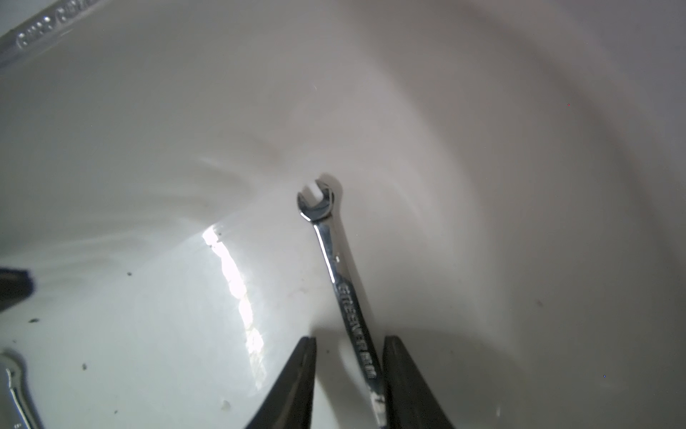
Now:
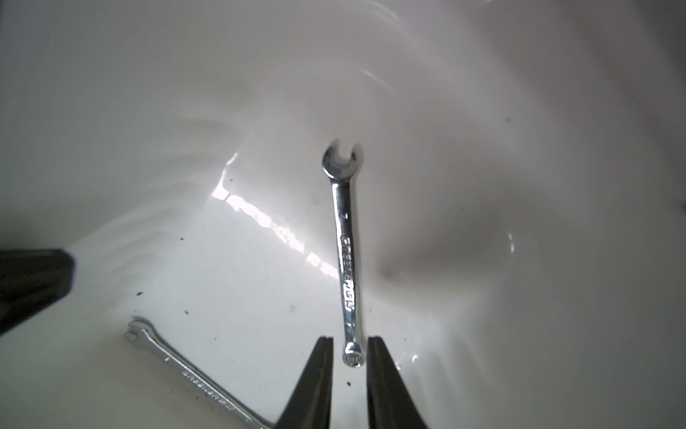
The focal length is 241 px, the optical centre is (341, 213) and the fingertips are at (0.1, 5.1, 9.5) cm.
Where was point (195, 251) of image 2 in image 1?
[136, 293]
